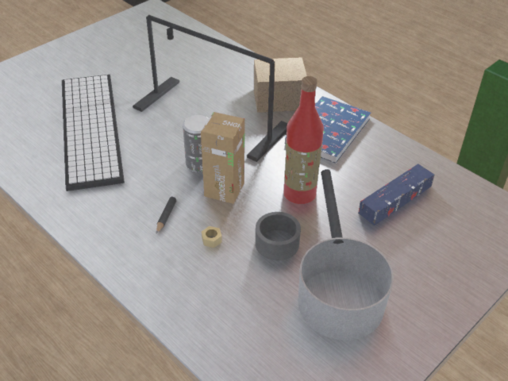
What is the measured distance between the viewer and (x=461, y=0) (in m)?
4.108

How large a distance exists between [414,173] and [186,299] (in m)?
0.591

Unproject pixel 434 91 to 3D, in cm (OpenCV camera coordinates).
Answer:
(93.2, -51.0, 338.8)

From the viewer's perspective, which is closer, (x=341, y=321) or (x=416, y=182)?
(x=341, y=321)

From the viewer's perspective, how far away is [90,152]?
5.081 ft

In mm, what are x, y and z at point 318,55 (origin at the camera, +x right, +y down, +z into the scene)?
(357, -747, 3626)

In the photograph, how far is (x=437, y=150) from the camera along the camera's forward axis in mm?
3047

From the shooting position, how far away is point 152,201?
1456mm

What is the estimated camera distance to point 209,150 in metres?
1.368

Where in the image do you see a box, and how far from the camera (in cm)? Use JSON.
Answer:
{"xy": [395, 194], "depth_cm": 142.8}

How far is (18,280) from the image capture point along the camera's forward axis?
96.99 inches

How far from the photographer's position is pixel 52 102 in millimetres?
1716

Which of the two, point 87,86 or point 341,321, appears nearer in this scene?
point 341,321

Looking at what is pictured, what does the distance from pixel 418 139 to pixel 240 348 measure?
214.6 cm

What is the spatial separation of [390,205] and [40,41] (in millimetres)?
2857

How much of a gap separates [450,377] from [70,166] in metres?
1.447

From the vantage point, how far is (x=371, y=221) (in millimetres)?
1414

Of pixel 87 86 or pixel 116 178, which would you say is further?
pixel 87 86
